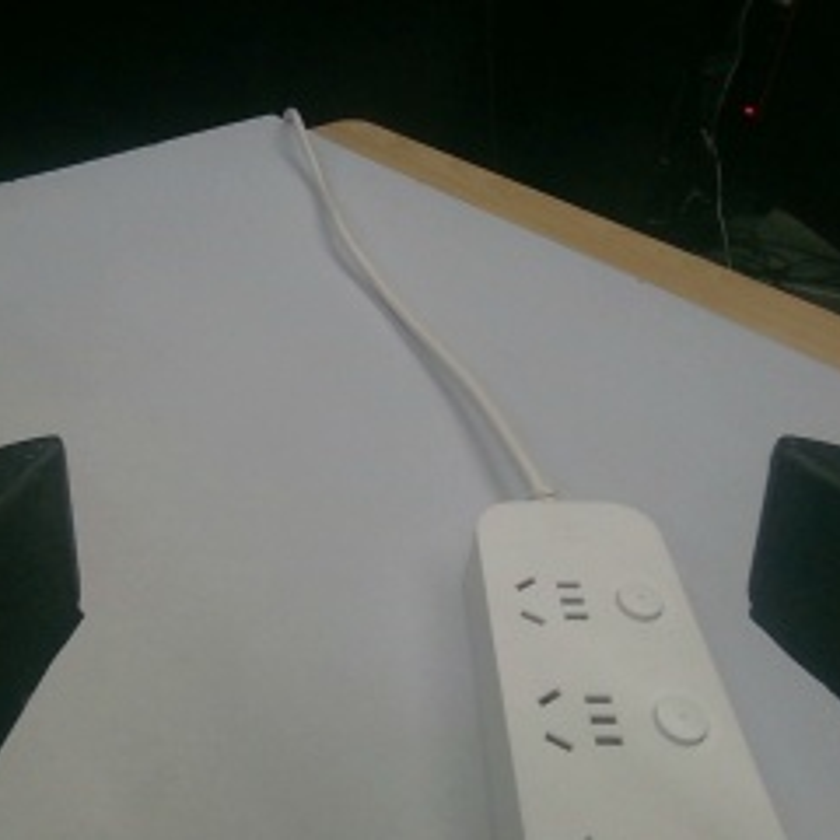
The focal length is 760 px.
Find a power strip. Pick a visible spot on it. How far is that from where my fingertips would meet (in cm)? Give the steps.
Where the fingertips would meet: at (391, 464), depth ≈ 11.2 cm
Power strip: at (617, 750), depth ≈ 20.7 cm
Ahead = object depth - fingertip depth = 20.7 - 11.2 = 9.5 cm
Right of the fingertips ≈ 7.0 cm
Down from the fingertips ≈ 8.4 cm
Straight-line distance = √(ahead² + right² + down²) = √(9.5² + 7.0² + 8.4²) = 14.5 cm
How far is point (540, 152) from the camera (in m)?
1.485
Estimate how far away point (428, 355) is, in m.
0.410
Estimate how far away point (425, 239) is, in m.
0.514
